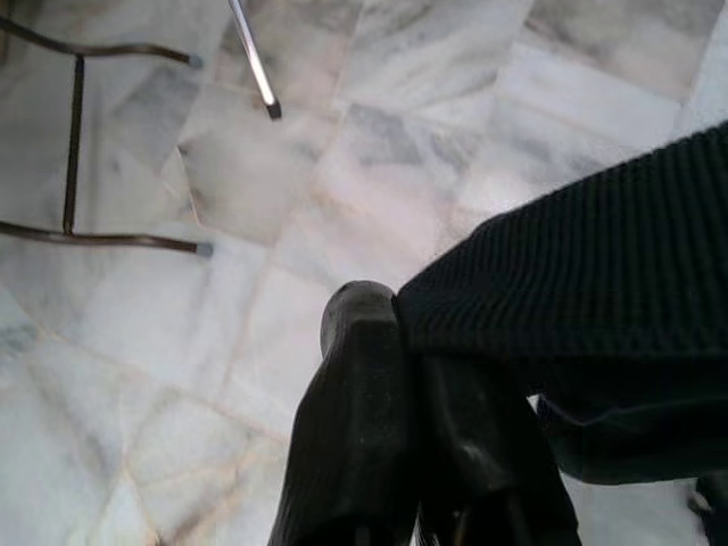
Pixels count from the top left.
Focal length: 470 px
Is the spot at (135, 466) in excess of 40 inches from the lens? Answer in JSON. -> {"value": false}
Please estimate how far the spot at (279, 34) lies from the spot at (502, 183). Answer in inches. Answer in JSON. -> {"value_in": 22.6}
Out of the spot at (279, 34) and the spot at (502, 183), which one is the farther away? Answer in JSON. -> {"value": "spot at (279, 34)"}
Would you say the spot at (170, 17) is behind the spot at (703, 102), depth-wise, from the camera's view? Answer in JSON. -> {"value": true}
